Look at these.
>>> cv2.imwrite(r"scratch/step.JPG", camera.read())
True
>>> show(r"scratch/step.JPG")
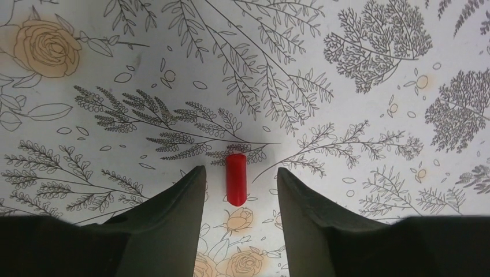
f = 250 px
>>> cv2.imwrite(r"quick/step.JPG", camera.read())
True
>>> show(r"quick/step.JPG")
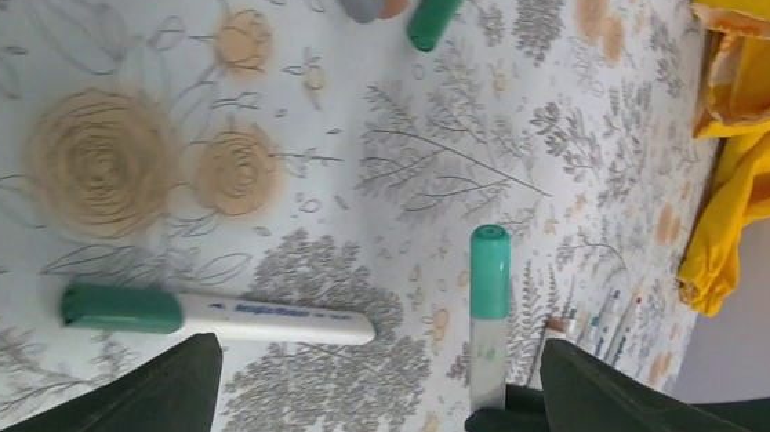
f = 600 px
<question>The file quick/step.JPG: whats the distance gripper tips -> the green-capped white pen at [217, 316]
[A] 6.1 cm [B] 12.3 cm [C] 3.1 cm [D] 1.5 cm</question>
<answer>[A]</answer>
